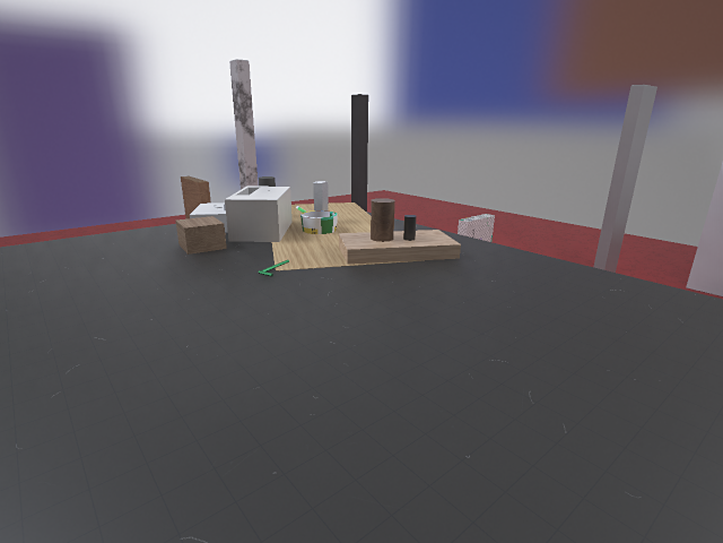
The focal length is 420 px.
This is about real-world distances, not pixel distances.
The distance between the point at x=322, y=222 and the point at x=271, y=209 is 0.10 metres.
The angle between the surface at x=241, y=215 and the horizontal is 90°.
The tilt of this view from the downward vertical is 70°.
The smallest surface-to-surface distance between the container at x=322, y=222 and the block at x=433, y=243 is 0.08 metres.
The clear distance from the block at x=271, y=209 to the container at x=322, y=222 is 0.03 metres.
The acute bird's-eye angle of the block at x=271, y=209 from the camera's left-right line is 89°.
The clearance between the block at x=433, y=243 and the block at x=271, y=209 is 0.10 metres.
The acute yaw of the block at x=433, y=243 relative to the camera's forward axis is 79°.
